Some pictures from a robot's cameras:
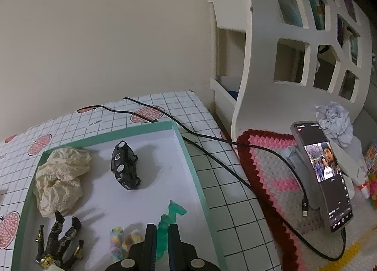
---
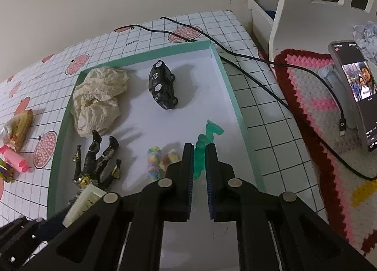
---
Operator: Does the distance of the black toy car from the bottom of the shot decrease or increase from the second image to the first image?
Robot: decrease
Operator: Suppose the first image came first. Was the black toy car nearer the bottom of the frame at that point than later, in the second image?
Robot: yes
